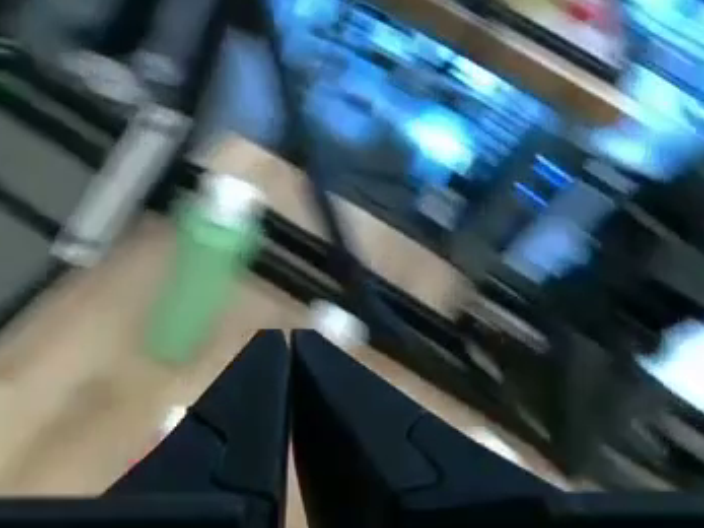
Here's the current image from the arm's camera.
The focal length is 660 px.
1. distance from point (x=112, y=7) to point (x=264, y=277)? Measure in inches. Use a full sentence.
Taking depth into account, point (x=112, y=7) and point (x=264, y=277) are 12.2 inches apart.
2. need distance point (x=301, y=291) to point (x=112, y=258)
Measure in inches. Use a full sentence.
Point (x=301, y=291) and point (x=112, y=258) sit about 6.8 inches from each other.
3. Find the depth of point (x=264, y=234). Measure in inches. Use a full sentence.
Point (x=264, y=234) appears at a camera distance of 24.7 inches.
4. For point (x=82, y=468) and point (x=112, y=258), whose distance to the camera is larger? Use a full sentence.
Given point (x=82, y=468) and point (x=112, y=258), the farther one from the lens is point (x=112, y=258).
5. Where along the depth axis is point (x=264, y=277), counting from the camera? Measure in inches. Use a full sentence.
The camera sees point (x=264, y=277) at a depth of 24.0 inches.
6. I want to know how far point (x=112, y=7) is from the camera. Measure in inches. Use a full sentence.
Point (x=112, y=7) lies at roughly 24.6 inches from the camera.
7. Please report the distance between the lens and point (x=165, y=230). Measure in inches. Use a full sentence.
In camera coordinates, point (x=165, y=230) has a depth of 23.2 inches.
8. Tell me how far into the scene point (x=301, y=291) sits, measured from the camera. Measure in inches. Use a full sentence.
Point (x=301, y=291) lies at roughly 24.0 inches from the camera.
